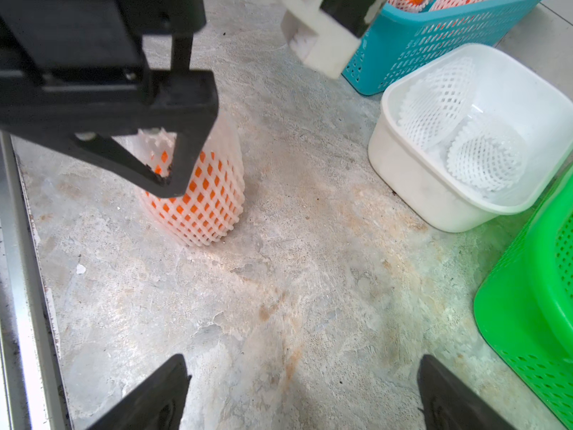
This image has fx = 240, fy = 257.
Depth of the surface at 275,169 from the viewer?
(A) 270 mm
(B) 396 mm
(A) 270 mm
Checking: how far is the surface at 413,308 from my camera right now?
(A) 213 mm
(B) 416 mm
(A) 213 mm
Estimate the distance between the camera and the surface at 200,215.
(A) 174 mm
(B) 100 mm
(A) 174 mm
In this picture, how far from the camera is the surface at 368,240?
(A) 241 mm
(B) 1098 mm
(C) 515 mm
(A) 241 mm
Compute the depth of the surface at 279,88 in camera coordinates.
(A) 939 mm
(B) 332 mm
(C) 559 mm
(B) 332 mm
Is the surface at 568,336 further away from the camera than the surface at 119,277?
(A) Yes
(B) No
(B) No
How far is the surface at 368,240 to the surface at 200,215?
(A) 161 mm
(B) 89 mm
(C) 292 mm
(A) 161 mm
